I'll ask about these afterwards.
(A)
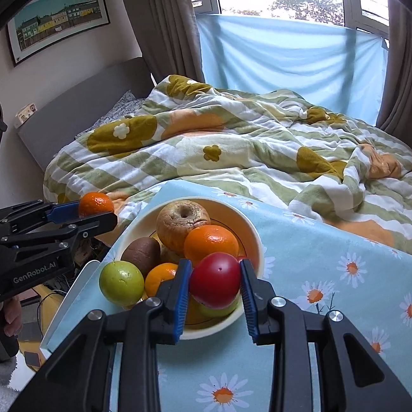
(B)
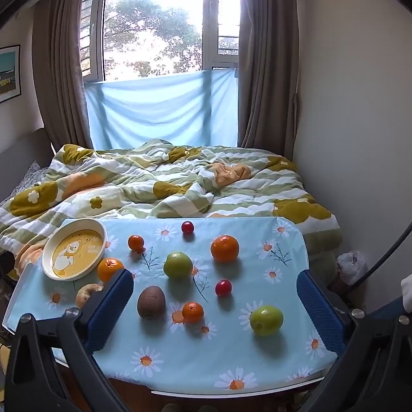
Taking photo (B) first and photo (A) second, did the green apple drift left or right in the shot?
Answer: Left.
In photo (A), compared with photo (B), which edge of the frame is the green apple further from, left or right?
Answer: Right.
